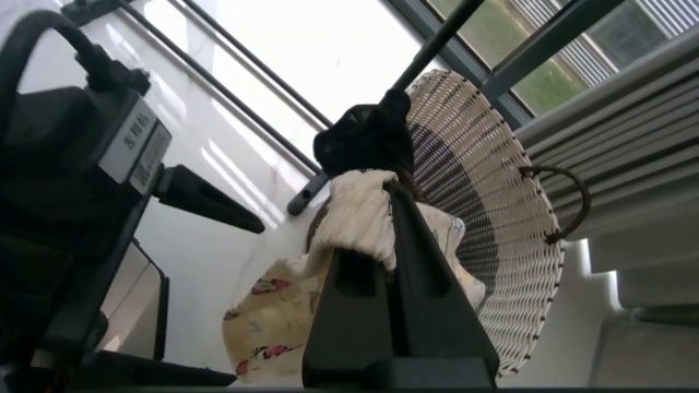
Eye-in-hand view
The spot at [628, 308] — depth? Approx. 123.1 cm.
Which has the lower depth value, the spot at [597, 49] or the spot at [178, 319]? The spot at [178, 319].
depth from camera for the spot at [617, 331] Approx. 120.5 cm.
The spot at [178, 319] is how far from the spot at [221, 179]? Approx. 33.7 cm.
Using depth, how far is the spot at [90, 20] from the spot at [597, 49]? Approx. 142.6 cm.
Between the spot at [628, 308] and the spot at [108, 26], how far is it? Approx. 183.8 cm.
